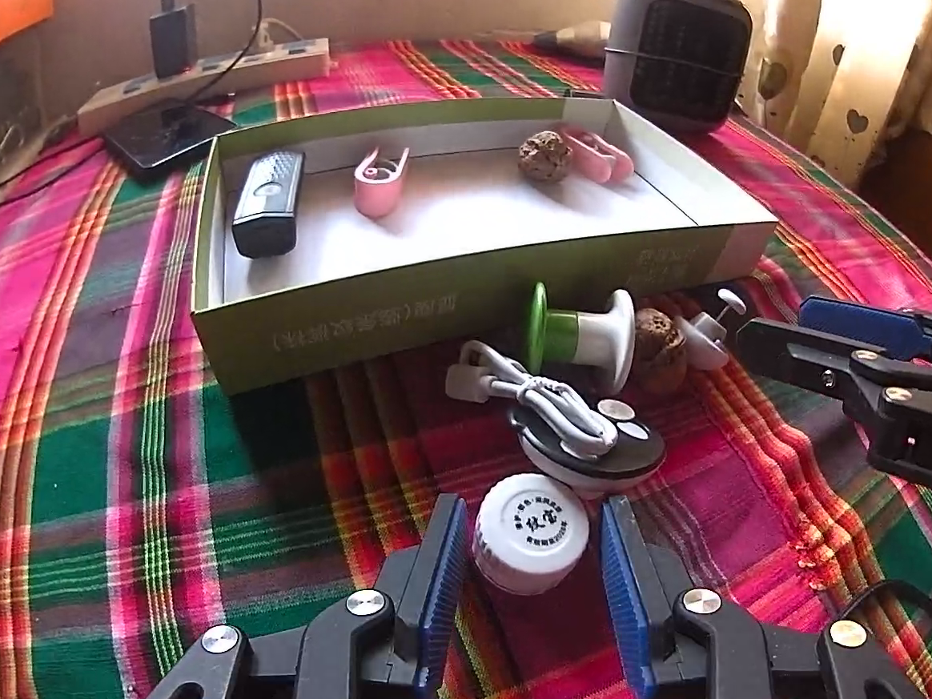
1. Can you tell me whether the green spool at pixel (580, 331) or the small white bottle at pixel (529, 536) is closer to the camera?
the small white bottle
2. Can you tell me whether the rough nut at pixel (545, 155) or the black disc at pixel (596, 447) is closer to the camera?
the black disc
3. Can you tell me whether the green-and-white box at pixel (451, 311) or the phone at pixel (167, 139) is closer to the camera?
the green-and-white box
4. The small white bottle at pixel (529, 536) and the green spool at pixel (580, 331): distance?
3 in
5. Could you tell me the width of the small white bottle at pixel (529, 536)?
1 in
